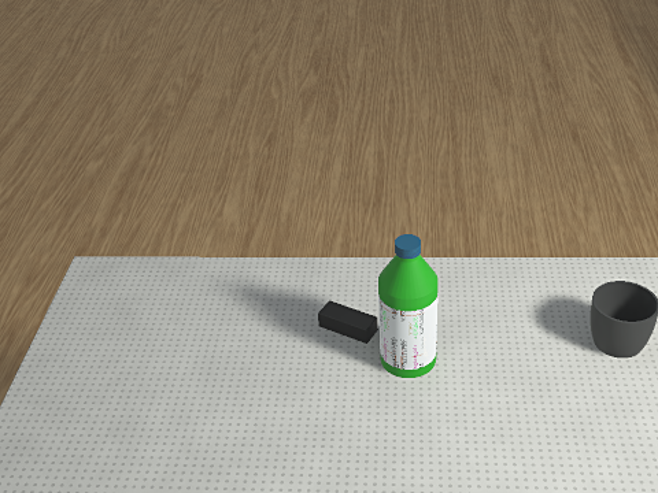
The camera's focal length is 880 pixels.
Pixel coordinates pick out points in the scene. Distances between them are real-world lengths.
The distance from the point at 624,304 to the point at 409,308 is 30.2cm.
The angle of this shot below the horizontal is 37 deg.
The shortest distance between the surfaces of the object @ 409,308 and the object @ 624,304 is 19.2cm.
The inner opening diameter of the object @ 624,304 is 7.3cm.
